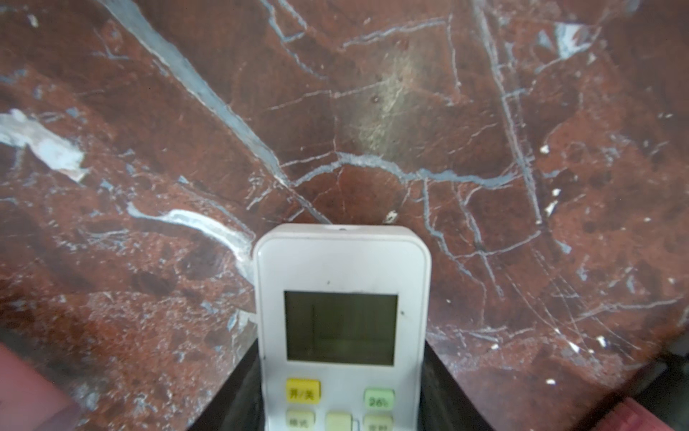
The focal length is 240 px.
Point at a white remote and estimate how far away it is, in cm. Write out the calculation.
Position in the image: (341, 261)
Edge pixels: (257, 327), (426, 327)
Apparent size = 426 - 257 = 169 px
Physical size ~ 5.4 cm
Distance = focal length * physical size / apparent size = 240 * 5.4 / 169 = 7.7 cm
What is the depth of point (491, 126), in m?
0.085
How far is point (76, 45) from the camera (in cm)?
7.9
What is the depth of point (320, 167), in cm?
8.7
